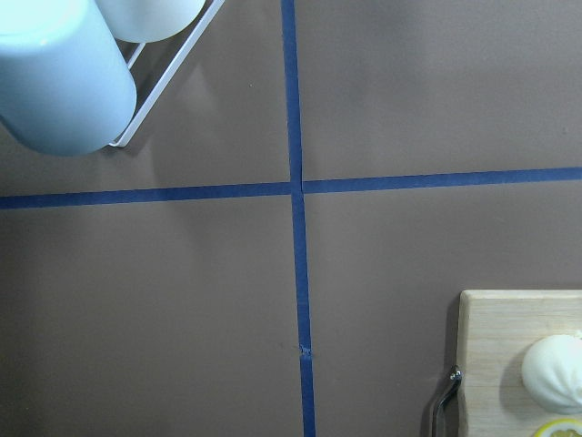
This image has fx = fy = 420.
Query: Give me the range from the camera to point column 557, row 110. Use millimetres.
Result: 329 millimetres
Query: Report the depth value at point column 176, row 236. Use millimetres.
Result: 347 millimetres
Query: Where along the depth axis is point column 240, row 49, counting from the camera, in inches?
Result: 12.9 inches
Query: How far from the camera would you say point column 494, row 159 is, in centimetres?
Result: 33.5 centimetres
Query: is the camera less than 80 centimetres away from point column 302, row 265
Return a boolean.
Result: true
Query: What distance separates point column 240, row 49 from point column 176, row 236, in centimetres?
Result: 15.6 centimetres
